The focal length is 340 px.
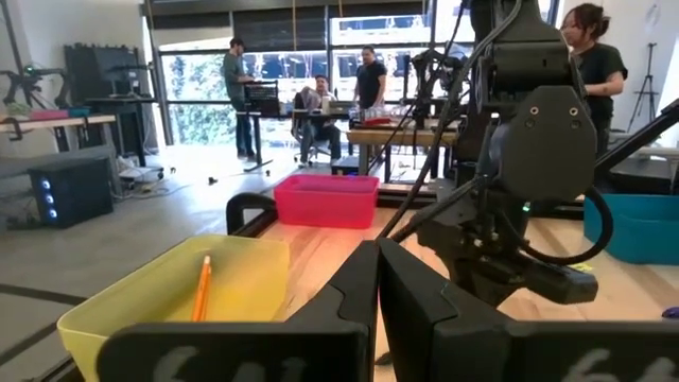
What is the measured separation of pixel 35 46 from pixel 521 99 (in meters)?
4.631

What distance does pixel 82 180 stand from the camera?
2.764 metres

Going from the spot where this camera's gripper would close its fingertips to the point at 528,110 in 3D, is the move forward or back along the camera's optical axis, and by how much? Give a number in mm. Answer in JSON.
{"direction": "forward", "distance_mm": 123}

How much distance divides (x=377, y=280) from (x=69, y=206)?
11.196ft

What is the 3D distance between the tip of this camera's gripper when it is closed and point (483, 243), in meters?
0.209

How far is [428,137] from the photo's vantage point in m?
1.864

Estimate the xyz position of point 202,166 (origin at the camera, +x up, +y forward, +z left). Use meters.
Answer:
(0.364, 4.397, 1.808)

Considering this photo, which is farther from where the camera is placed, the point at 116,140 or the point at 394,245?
the point at 116,140

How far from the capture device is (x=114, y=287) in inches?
12.28

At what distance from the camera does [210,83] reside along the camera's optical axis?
4.396 metres

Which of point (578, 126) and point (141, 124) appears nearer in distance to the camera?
point (578, 126)

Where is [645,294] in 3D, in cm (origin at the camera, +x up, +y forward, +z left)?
(-11.9, 40.5, -36.0)

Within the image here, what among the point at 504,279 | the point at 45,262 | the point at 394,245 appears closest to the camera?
the point at 394,245

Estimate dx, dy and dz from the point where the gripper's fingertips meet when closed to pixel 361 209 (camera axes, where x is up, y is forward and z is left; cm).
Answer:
(-0.7, 48.7, -2.1)

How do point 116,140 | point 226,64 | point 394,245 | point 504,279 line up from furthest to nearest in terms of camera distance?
point 226,64 > point 116,140 > point 504,279 > point 394,245

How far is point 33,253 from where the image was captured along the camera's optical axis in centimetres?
229.6

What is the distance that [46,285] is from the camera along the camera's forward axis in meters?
1.914

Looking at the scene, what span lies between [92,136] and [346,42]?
2.766 meters

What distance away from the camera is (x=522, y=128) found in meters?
0.233

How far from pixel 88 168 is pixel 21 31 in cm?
173.0

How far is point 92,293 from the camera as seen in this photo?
1.842 meters

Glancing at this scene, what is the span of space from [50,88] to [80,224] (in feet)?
4.935

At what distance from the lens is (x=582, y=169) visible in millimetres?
221

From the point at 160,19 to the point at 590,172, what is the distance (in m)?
5.326

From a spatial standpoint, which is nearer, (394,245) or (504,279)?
(394,245)

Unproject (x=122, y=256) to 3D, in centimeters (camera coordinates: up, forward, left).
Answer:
(-40.9, 225.4, 145.9)

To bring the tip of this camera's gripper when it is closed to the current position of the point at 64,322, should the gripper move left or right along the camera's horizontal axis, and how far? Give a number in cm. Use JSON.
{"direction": "left", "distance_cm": 22.5}
